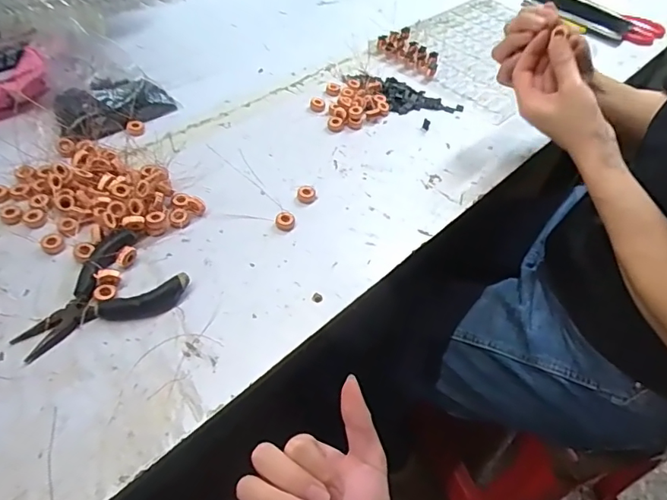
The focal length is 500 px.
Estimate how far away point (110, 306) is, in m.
0.401
